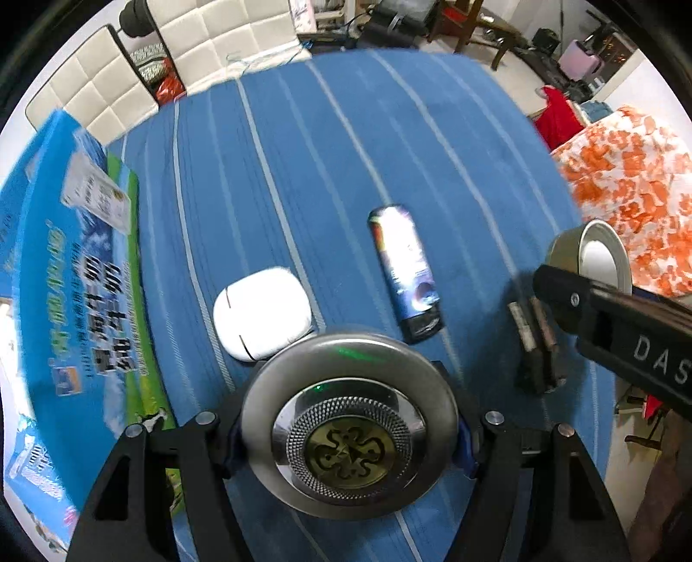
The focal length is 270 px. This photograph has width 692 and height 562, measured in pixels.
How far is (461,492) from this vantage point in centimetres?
15.1

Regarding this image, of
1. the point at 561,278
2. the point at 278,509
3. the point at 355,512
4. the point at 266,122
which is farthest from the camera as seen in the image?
the point at 266,122

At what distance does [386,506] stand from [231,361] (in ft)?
0.430

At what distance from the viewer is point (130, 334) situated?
0.132 meters

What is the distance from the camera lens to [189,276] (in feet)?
0.548

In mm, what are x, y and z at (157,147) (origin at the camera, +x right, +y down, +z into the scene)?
(-189, -145, 180)

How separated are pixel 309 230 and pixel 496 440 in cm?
15.7

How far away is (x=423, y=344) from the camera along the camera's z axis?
166mm

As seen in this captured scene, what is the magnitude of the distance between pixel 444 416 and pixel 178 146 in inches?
10.97

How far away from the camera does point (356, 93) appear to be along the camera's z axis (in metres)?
0.189

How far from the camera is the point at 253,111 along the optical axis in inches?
7.27

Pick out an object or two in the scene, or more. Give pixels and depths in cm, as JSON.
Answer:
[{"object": "white rounded case", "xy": [262, 314], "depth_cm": 13.9}, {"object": "dark blue printed bar", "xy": [407, 273], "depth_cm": 16.2}, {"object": "steel lid", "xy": [348, 426], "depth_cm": 7.6}]

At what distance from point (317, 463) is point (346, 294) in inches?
4.31

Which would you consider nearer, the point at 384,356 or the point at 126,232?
the point at 384,356

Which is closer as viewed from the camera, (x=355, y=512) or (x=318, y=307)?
(x=355, y=512)

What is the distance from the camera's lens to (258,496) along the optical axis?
148 millimetres

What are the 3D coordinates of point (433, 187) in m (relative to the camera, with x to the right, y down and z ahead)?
(0.063, -0.079, 0.179)

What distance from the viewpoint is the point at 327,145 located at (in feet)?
0.594
